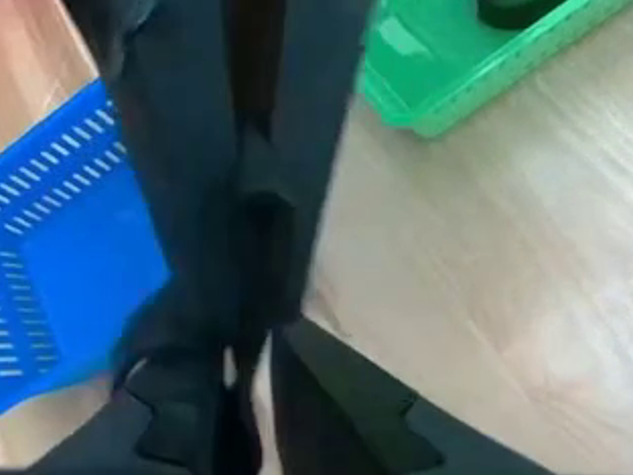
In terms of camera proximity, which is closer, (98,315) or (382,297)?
(382,297)

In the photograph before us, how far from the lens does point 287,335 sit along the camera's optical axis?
3.71 inches

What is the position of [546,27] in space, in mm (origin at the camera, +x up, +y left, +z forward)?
(73, -77, 242)

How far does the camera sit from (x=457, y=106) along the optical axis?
0.879 feet

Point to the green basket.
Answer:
[512, 41]

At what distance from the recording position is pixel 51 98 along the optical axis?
36.7cm

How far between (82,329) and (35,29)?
0.20 meters

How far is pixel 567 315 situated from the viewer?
27.3 centimetres

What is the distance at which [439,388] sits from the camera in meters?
0.28

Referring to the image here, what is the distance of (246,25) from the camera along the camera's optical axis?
0.297 feet

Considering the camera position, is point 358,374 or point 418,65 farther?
point 418,65

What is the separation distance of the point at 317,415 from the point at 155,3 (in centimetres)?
5.2

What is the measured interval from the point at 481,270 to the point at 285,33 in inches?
8.71

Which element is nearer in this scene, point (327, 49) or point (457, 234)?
point (327, 49)

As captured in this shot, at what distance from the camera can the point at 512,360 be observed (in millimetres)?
274

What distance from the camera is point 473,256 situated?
287 millimetres

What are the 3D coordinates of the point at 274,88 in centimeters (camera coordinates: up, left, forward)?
(1.8, 0.5, 7.9)

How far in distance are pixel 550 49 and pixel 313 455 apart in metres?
0.24
